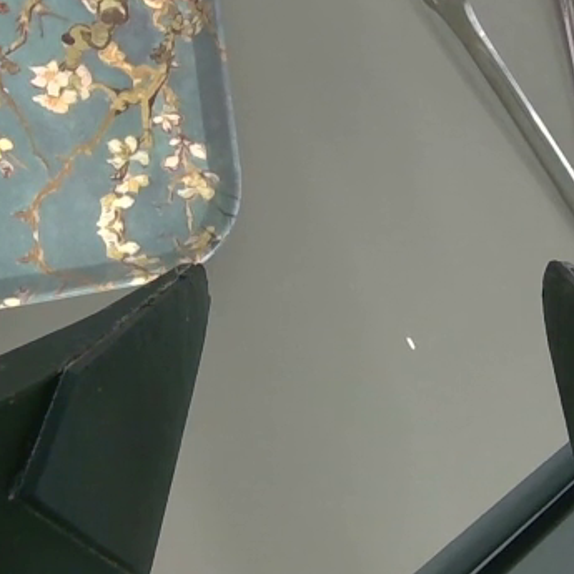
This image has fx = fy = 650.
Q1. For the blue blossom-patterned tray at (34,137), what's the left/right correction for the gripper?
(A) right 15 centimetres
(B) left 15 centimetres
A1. (B)

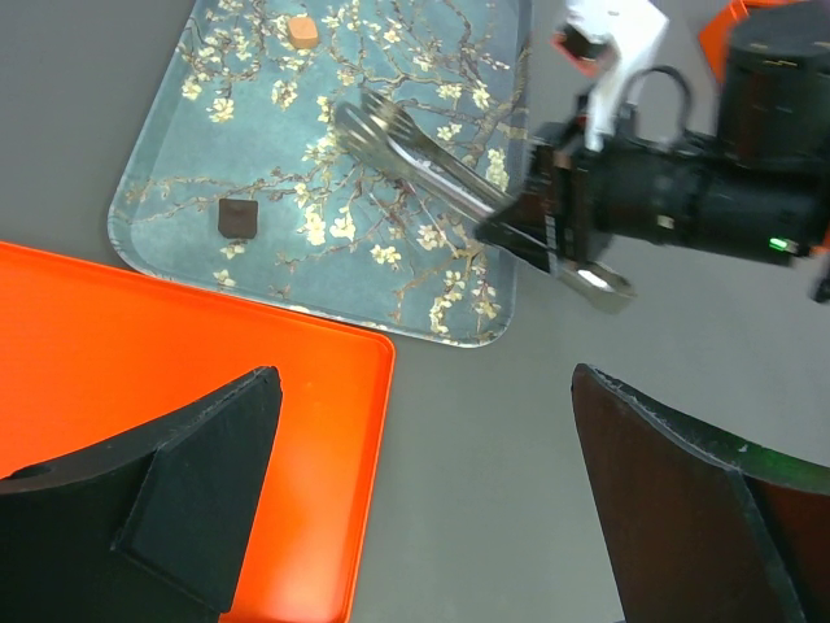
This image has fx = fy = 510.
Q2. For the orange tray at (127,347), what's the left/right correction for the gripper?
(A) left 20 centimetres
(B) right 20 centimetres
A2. (A)

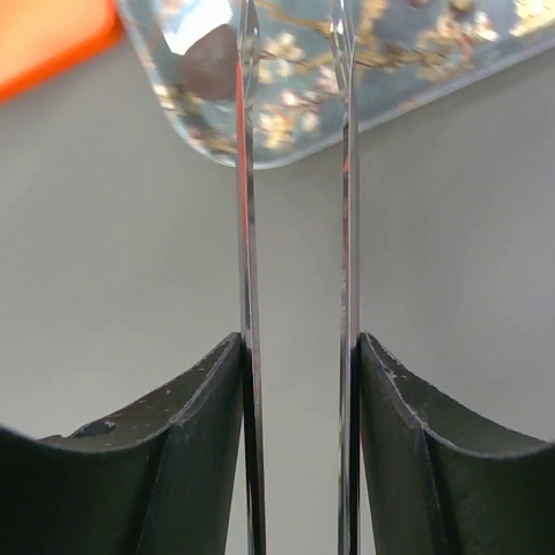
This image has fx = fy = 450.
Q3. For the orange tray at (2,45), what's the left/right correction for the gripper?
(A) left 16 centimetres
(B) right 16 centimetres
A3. (A)

